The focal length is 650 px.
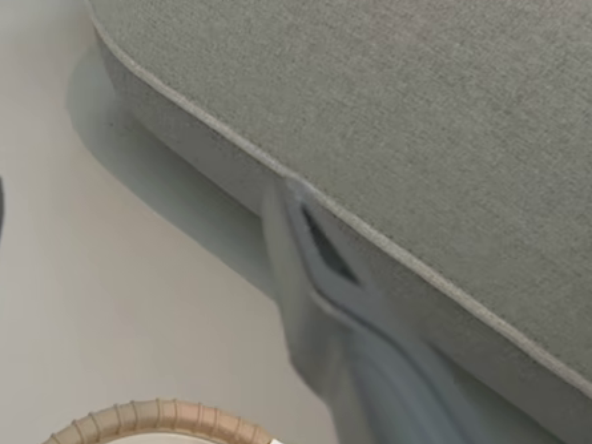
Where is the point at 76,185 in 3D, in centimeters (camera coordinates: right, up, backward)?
(-16.0, 2.6, -46.5)

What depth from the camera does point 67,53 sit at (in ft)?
1.779

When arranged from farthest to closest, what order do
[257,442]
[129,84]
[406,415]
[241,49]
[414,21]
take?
[129,84], [241,49], [414,21], [257,442], [406,415]

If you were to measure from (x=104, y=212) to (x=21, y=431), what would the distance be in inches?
6.68

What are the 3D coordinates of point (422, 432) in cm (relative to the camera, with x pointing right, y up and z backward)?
(1.3, -2.2, -7.6)

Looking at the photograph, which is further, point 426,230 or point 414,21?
point 426,230

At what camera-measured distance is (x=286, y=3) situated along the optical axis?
0.327 meters

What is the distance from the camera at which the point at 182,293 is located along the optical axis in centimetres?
45.2

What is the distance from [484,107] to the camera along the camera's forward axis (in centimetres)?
31.8

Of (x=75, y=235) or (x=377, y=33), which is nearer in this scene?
(x=377, y=33)

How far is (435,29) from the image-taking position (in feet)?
1.007

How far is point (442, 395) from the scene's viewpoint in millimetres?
80

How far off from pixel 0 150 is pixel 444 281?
0.315 m

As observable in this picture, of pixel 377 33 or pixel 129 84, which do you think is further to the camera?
pixel 129 84

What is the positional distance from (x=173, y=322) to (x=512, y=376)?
20.1cm

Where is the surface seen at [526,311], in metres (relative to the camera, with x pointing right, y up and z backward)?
(0.113, -0.044, -0.374)

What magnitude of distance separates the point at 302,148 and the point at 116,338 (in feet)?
0.557

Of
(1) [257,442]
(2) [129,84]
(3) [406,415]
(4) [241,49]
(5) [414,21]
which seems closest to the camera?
(3) [406,415]

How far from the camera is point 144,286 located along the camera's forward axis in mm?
442

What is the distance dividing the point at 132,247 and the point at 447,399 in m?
0.398

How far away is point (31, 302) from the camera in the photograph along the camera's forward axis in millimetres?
398

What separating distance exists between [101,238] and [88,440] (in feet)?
0.793

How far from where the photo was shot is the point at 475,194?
346mm
